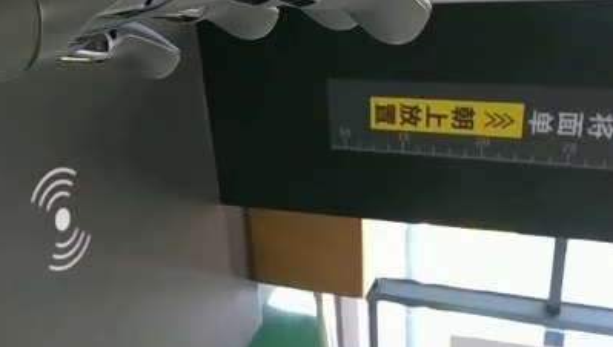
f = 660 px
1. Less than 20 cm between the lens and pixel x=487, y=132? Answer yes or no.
no
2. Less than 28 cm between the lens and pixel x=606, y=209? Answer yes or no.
no
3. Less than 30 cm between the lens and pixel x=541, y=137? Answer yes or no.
no
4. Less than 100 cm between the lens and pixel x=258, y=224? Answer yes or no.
yes
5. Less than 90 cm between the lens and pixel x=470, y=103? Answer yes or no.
yes
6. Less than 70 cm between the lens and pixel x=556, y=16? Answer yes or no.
yes
